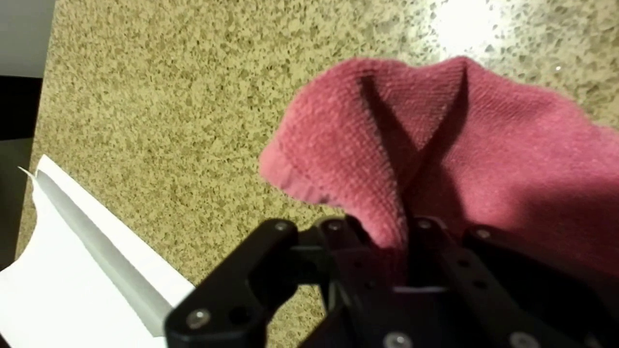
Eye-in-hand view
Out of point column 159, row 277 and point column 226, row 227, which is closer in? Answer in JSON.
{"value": "point column 226, row 227"}
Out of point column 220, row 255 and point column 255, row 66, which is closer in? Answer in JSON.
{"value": "point column 255, row 66"}
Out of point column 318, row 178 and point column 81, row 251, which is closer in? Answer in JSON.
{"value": "point column 318, row 178"}
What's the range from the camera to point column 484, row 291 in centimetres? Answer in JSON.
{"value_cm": 8.7}
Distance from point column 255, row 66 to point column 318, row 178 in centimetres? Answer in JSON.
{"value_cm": 15.7}
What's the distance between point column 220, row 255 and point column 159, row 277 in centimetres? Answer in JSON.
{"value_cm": 8.6}
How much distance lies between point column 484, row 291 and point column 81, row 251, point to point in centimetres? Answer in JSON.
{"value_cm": 38.1}
